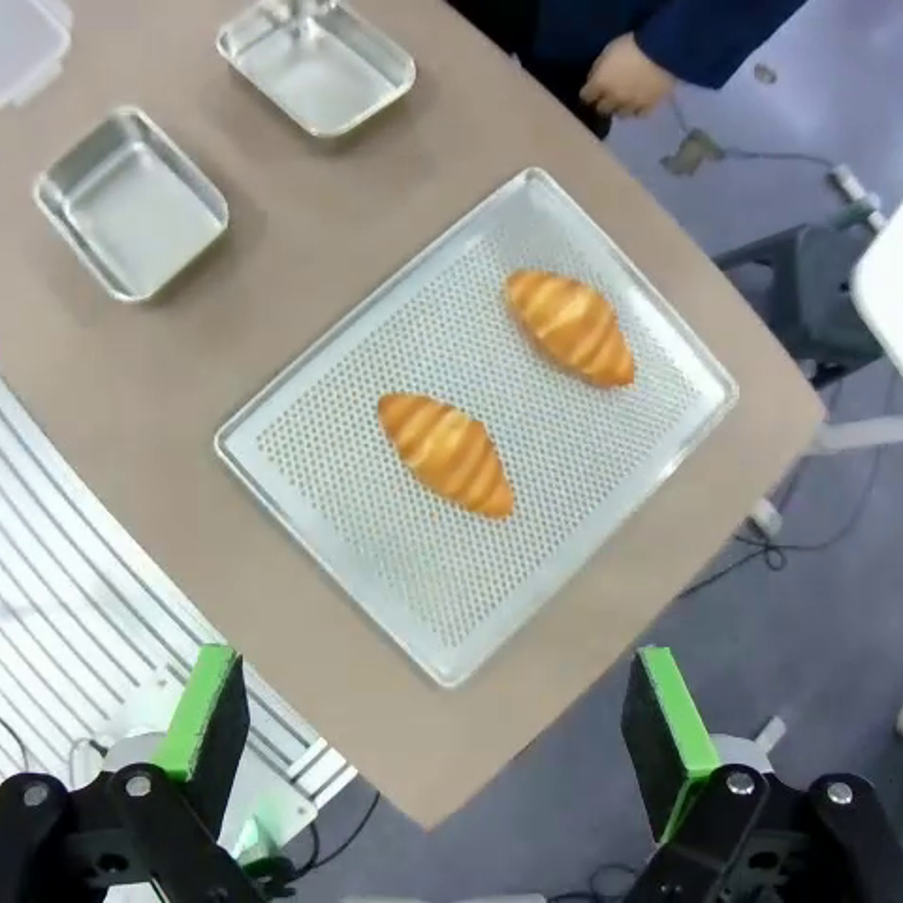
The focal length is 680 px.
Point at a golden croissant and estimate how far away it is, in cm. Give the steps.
Position in the image: (444, 446)
Endpoints: (379, 409), (510, 490)
Size in pixels = √((510 - 379)² + (490 - 409)²) = 154 px
Physical size ≈ 13.1 cm
Distance = focal length × physical size / size in pixels = 680 × 13.1 / 154 = 57.8 cm
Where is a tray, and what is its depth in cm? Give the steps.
Position in the image: (448, 578)
Endpoints: (369, 299), (599, 545)
Size in pixels = √((599 - 369)² + (545 - 299)²) = 337 px
Physical size ≈ 30.7 cm
Distance = focal length × physical size / size in pixels = 680 × 30.7 / 337 = 61.9 cm
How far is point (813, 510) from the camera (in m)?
1.614
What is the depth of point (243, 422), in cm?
58.3
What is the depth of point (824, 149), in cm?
169.8
